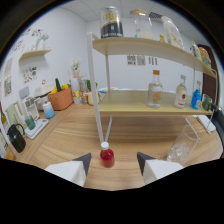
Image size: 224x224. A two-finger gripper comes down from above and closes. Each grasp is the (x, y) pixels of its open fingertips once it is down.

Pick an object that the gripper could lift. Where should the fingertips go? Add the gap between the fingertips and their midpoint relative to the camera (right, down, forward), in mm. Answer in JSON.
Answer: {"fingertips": [[98, 153], [113, 150]], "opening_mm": 39, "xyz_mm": [-16, 101, 208]}

